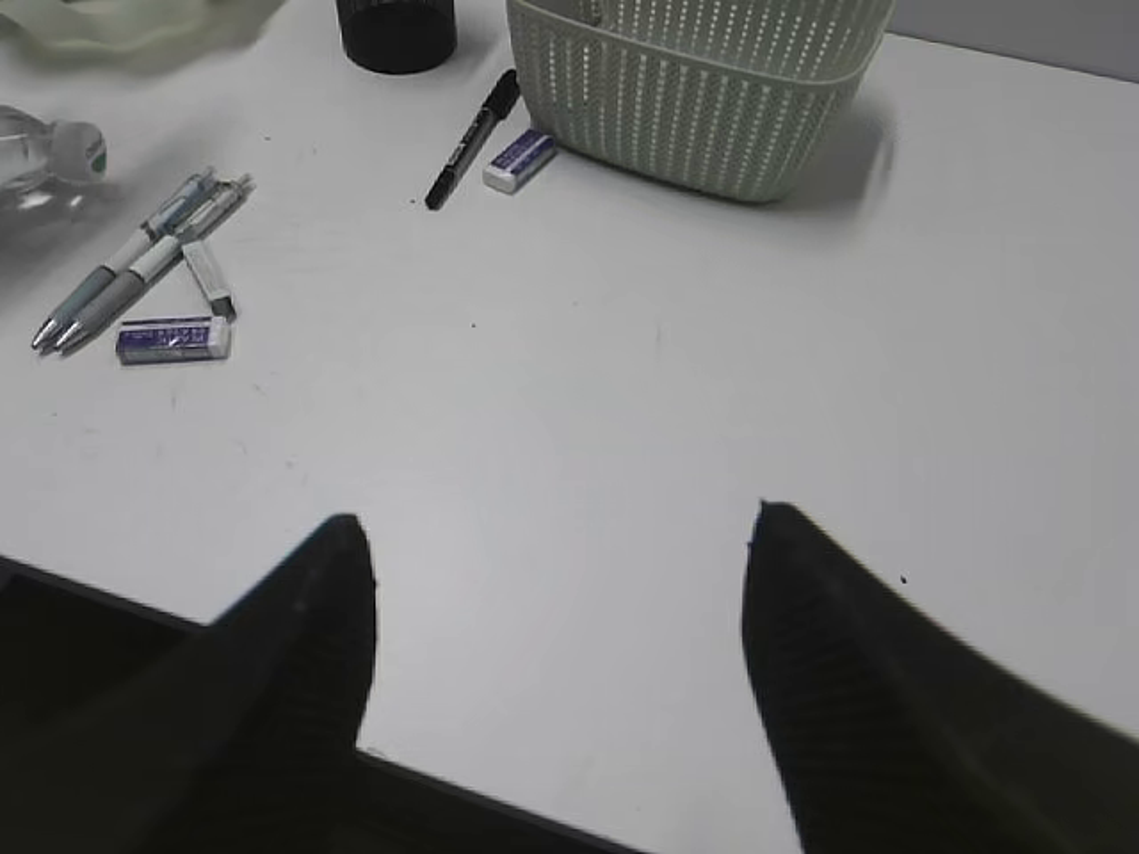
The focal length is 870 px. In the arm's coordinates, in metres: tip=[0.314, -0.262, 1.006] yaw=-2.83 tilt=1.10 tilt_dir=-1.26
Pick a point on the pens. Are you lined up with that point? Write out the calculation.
Pens: at (130, 253)
Where the gripper would land, going straight down: below the image
Offset right in the image ≈ -0.224 m
Offset up in the image ≈ 0.297 m
Image right, in the arm's axes = (cos(yaw), sin(yaw)) = (cos(-2.83), sin(-2.83)) = (-0.952, -0.307)
Image up, in the arm's axes = (-sin(yaw), cos(yaw)) = (0.307, -0.952)
Move = offset right · image right + offset up · image up = -0.224 · (-0.952, -0.307) + 0.297 · (0.307, -0.952) = (0.304, -0.214) m
Goal = tip + move = (0.314, -0.262) + (0.304, -0.214) = (0.618, -0.476) m
Length of the move = √(0.304² + (-0.214)²) = 0.372 m
Lined up (within 0.02 m)? 0.372 ≥ 0.02, so no
